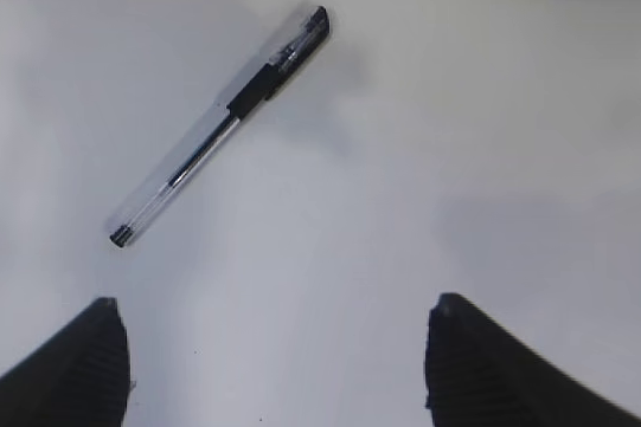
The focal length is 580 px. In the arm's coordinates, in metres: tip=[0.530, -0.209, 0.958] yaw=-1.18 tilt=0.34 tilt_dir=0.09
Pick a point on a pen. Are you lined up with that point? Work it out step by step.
Pen: at (287, 59)
Spot straight below the gripper: (234, 208)
Gap right in the picture ≈ 0.026 m
Gap up in the picture ≈ 0.071 m
Picture right, in the arm's axes = (cos(yaw), sin(yaw)) = (cos(-1.18), sin(-1.18)) = (0.381, -0.925)
Picture up, in the arm's axes = (-sin(yaw), cos(yaw)) = (0.925, 0.381)
Move = gap right × picture right + gap up × picture up = 0.026 × (0.381, -0.925) + 0.071 × (0.925, 0.381) = (0.076, 0.003) m
New position = tip + move = (0.530, -0.209) + (0.076, 0.003) = (0.606, -0.206) m
Length of the move = √(0.076² + 0.003²) = 0.076 m
Lined up (within 0.02 m)? 0.076 ≥ 0.02, so no
